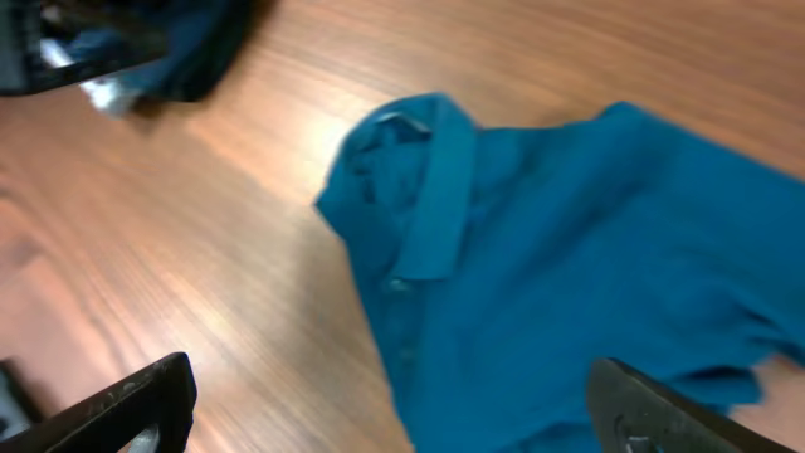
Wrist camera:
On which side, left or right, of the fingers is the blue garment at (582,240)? right
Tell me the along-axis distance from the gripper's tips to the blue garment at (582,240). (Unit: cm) around 19.8 cm
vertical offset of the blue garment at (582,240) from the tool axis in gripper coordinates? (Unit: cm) 6.4 cm down
